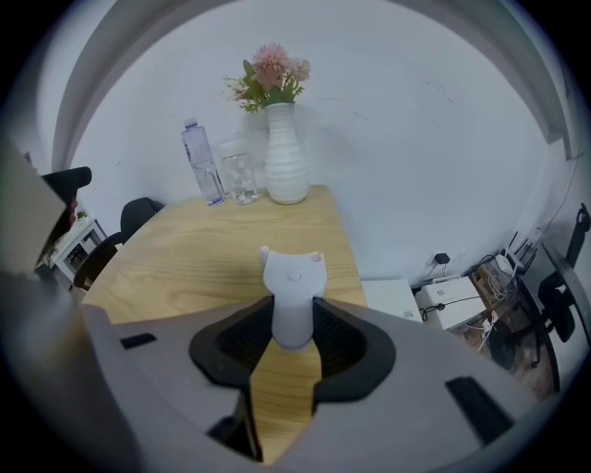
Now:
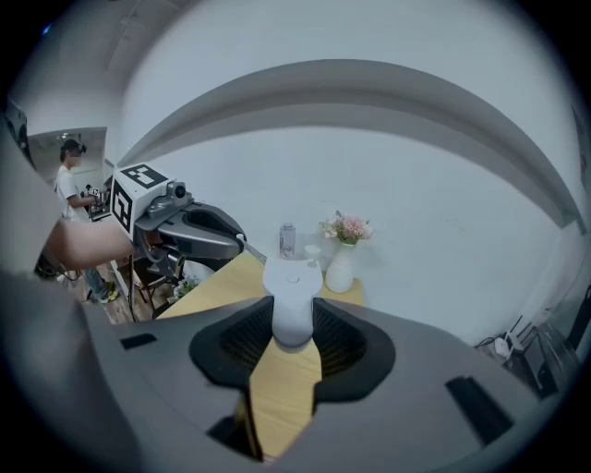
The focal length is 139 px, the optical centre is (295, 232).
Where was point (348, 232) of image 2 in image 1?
[265, 74]
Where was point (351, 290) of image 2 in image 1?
[309, 198]
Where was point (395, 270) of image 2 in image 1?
[375, 159]
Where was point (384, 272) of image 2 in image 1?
[359, 165]
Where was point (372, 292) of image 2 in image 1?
[349, 202]
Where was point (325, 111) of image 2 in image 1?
out of view
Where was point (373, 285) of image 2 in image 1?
[348, 191]
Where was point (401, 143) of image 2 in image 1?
out of view
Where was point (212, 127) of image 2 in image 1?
out of view
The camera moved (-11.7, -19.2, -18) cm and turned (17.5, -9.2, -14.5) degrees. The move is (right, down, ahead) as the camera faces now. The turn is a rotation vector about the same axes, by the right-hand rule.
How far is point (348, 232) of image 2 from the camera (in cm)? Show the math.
Match in image 1: (265, 74)
Lens distortion: too large to triangulate
Depth: about 39.2 cm
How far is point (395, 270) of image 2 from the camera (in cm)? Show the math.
Match in image 1: (375, 159)
Lens distortion: too large to triangulate
Depth: about 50.5 cm
